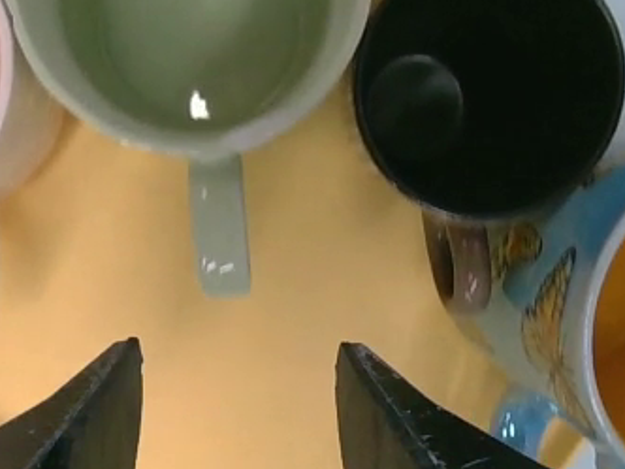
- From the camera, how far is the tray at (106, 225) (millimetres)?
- around 262 millimetres
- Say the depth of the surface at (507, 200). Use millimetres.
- around 196 millimetres
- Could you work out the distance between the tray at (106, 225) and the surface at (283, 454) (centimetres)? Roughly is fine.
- around 11 centimetres
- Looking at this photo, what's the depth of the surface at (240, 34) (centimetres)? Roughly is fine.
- around 26 centimetres
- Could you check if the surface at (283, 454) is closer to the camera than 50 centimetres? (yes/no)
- yes
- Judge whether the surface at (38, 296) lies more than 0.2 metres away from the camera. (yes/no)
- yes
